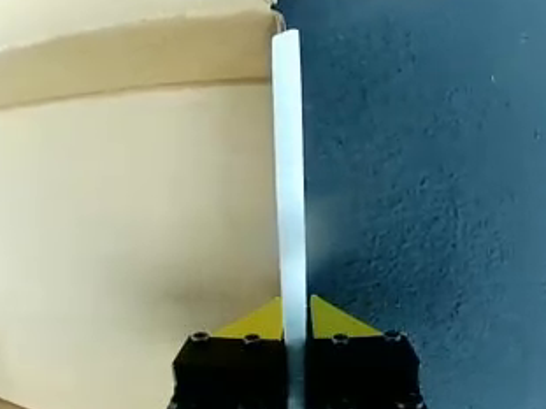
Prompt: What's the z-distance of the spot at pixel (162, 239) from the camera? Tell me briefly.
Response: The camera is 11.4 cm from the spot at pixel (162, 239).

Prompt: Give the depth of the spot at pixel (0, 150) relative to the camera. Tell me briefly.
Response: I'd say 11.5 cm.

Prompt: Could you check which is nearer to the camera, the spot at pixel (285, 62) or the spot at pixel (290, 6)? Tell me briefly.
Response: The spot at pixel (285, 62) sits closer.

Prompt: Checking: how far is the spot at pixel (380, 264) from the spot at pixel (290, 6)? Tell me briefly.
Response: Close to 8.6 cm.

Prompt: Give me the depth of the spot at pixel (380, 264). Tell me briefly.
Response: Approximately 11.1 cm.

Prompt: Would the spot at pixel (392, 181) be more than 6 cm from the camera in this shot? Return a boolean.
Response: True

Prompt: How much distance lies between the spot at pixel (392, 181) and the spot at pixel (85, 237), point to point? Tell me briefly.
Response: Estimated: 10.2 cm.

